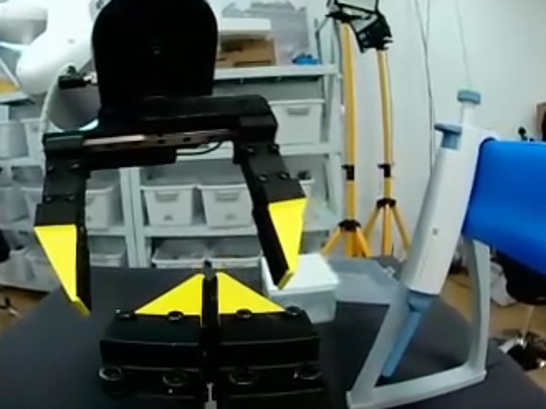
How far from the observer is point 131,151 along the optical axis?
0.183 metres

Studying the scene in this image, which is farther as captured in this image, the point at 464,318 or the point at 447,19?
the point at 447,19

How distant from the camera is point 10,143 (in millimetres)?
1653

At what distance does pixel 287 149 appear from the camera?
1.828 meters

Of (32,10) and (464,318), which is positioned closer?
(464,318)

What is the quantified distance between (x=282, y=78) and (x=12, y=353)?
6.732 ft

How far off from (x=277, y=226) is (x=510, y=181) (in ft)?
0.506

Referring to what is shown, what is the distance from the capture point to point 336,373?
0.379 m

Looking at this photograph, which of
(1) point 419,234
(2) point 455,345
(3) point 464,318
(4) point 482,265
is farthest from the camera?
(3) point 464,318

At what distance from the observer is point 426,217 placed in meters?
0.229

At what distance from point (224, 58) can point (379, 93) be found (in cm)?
110.9

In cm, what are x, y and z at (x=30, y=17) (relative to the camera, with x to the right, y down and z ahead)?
(-46.4, -35.6, 48.4)

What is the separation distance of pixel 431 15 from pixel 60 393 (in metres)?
2.951

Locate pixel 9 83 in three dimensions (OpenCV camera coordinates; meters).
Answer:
(-1.665, -0.730, 1.657)

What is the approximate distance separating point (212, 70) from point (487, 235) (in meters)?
0.203

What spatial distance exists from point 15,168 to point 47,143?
2.629 metres

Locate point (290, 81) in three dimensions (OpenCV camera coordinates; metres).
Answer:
(0.128, -0.791, 2.184)

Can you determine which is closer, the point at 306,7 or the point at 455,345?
the point at 455,345

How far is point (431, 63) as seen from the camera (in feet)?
7.589

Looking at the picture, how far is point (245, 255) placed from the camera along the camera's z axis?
6.886 feet

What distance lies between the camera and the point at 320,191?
2.307 metres

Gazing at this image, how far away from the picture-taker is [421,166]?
2.439 metres

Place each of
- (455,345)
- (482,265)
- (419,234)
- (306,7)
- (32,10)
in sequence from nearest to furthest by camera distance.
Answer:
(419,234) < (482,265) < (455,345) < (32,10) < (306,7)
